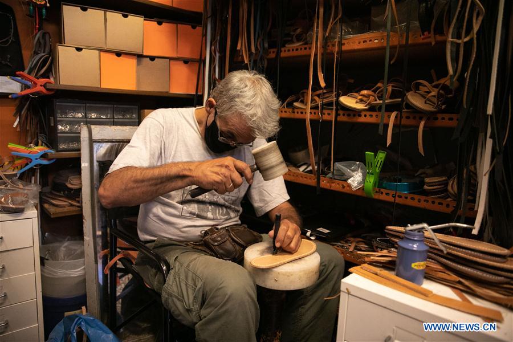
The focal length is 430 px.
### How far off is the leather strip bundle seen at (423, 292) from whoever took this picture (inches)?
Approximately 41.3 in.

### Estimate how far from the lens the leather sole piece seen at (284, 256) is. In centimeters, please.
Approximately 140.1 cm.

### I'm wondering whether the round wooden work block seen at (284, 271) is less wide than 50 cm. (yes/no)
Yes.

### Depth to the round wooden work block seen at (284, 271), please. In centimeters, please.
Approximately 131.3 cm.

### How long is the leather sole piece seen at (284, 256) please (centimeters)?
Approximately 21.5 cm.

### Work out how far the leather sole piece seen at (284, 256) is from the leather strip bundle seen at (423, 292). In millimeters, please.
Approximately 471 mm.

